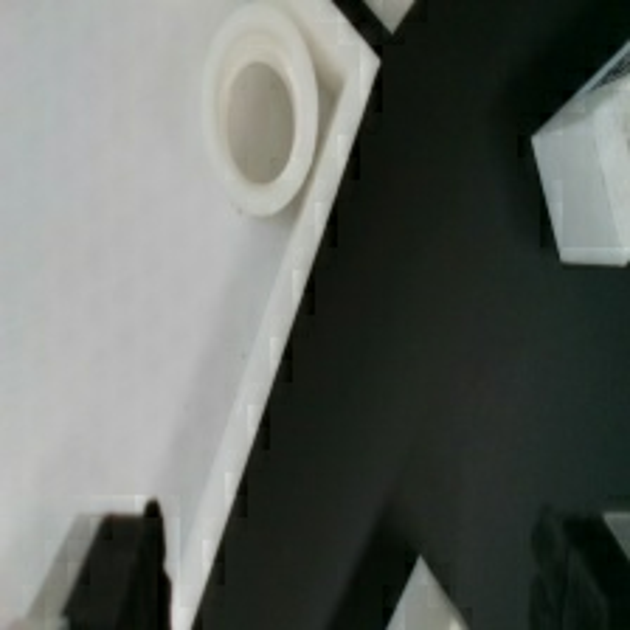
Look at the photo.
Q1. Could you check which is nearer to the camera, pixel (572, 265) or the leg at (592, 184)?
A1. The leg at (592, 184).

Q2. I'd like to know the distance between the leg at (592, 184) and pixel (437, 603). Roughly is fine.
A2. They're about 100 millimetres apart.

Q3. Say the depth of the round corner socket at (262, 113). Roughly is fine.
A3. I'd say 152 millimetres.

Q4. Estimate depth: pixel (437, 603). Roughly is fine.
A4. Around 170 millimetres.

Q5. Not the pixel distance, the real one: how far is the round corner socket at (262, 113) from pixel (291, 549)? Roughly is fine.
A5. Straight line: 88 millimetres.

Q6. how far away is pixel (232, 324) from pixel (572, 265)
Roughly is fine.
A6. Just about 131 millimetres.

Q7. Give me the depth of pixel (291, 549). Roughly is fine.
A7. 163 millimetres.

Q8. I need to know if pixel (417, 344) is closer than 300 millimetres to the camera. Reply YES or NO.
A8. YES.

